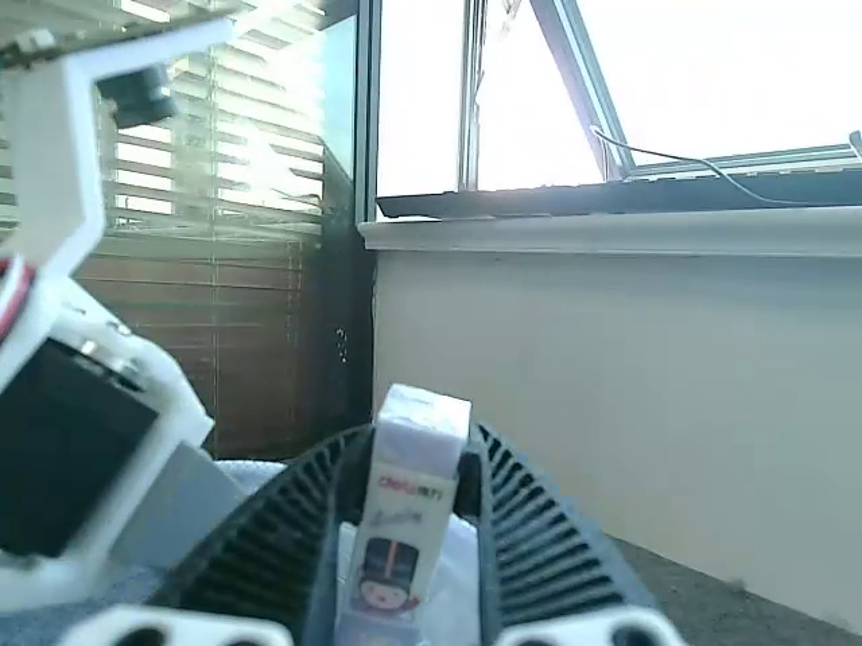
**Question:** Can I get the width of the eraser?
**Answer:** 0.7 inches

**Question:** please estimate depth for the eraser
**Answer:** 4.8 inches

